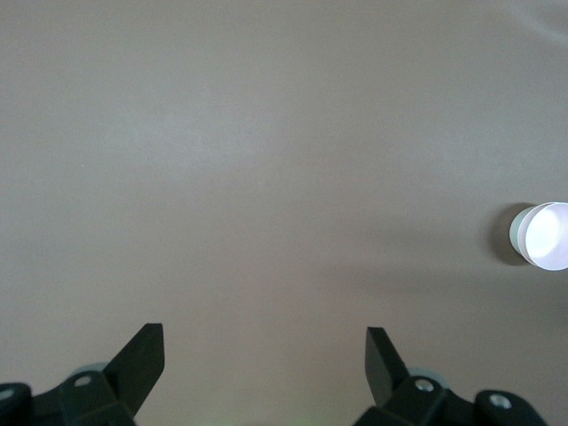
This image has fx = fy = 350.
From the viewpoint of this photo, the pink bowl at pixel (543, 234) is sixty-three centimetres away.
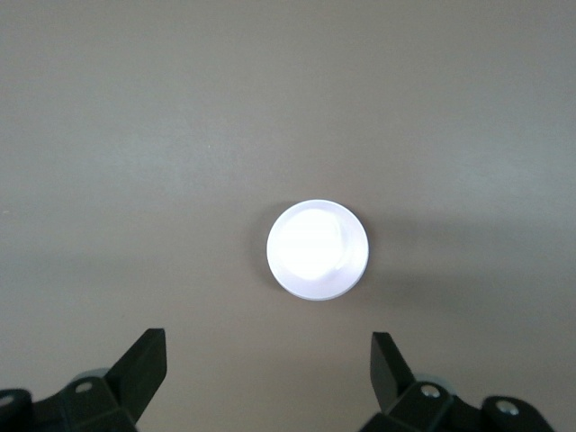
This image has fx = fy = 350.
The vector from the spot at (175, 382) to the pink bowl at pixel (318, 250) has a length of twenty-seven centimetres.
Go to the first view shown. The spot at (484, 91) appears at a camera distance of sixty-two centimetres.
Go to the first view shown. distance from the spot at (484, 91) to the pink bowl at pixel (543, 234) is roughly twenty-eight centimetres
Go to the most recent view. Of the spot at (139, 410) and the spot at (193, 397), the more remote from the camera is the spot at (193, 397).
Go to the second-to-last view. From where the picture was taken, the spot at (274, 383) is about seventy centimetres away.
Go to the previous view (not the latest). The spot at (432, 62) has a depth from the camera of sixty-two centimetres.
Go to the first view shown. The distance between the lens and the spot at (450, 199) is sixty-five centimetres.
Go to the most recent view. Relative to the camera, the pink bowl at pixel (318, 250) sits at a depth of forty-six centimetres.
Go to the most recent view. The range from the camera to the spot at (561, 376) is forty-seven centimetres.
